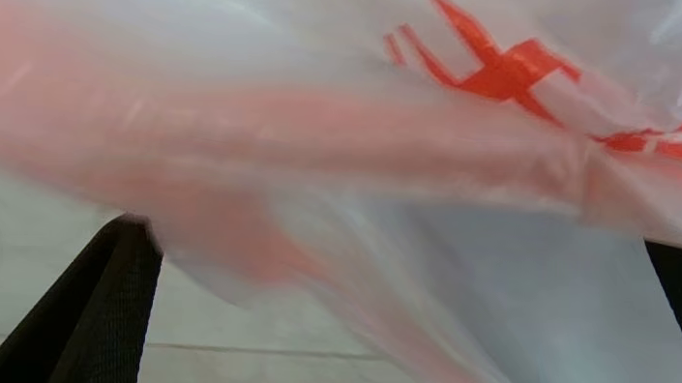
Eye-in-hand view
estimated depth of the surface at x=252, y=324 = 44.7 centimeters
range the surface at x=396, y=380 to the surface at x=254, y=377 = 10.3 centimeters
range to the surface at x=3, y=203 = 43.9 centimeters
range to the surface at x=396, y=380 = 45.1 centimeters
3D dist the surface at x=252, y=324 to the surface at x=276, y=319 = 1.7 centimeters
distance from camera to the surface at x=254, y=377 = 45.3 centimeters
